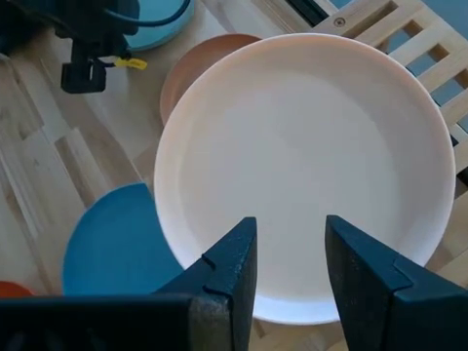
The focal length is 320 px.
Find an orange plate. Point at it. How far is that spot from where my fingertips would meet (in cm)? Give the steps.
Where the fingertips would meet: at (293, 230), depth ≈ 10.9 cm
Orange plate: at (208, 53), depth ≈ 45.4 cm
Ahead = object depth − fingertip depth = 45.4 − 10.9 = 34.5 cm
Right of the fingertips ≈ -8.9 cm
Down from the fingertips ≈ -19.7 cm
Straight-line distance = √(ahead² + right² + down²) = √(34.5² + (-8.9)² + (-19.7)²) = 40.7 cm
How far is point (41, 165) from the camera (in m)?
0.473
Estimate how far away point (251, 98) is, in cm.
22.6
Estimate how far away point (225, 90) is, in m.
0.226
